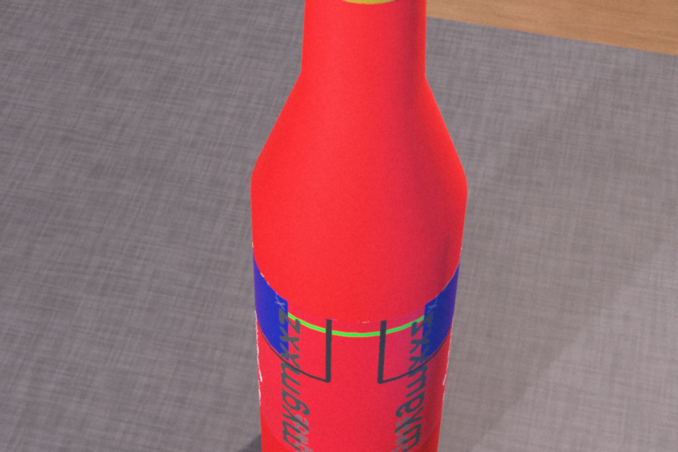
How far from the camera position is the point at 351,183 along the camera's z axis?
36.9 centimetres

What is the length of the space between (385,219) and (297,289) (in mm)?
36

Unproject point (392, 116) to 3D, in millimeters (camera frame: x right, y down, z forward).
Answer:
(13, -27, 361)

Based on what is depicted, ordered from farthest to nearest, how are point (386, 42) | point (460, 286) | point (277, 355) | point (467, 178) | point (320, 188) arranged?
point (467, 178)
point (460, 286)
point (277, 355)
point (320, 188)
point (386, 42)

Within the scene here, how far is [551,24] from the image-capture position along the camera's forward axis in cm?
203.5

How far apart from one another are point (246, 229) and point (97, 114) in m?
0.093

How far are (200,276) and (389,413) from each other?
147 millimetres

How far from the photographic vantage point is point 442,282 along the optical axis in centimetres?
40.3

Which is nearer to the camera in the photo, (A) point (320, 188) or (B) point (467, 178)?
(A) point (320, 188)

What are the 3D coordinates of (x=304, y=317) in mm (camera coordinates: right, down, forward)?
(-9, 25, 402)

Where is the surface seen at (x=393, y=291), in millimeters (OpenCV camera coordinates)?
(15, 18, 390)

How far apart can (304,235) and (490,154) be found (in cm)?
23.8

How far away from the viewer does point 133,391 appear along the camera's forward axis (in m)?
0.521

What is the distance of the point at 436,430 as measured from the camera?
18.40 inches

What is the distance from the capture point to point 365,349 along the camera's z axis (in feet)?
1.333

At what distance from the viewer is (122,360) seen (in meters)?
0.530

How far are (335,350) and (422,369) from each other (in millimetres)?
32

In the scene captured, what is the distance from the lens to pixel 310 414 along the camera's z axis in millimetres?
435

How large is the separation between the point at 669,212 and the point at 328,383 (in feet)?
0.718

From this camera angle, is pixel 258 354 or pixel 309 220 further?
pixel 258 354

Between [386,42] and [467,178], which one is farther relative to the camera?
[467,178]

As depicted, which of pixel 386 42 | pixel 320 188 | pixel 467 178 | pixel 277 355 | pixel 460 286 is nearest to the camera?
pixel 386 42

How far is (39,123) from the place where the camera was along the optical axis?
2.011 feet
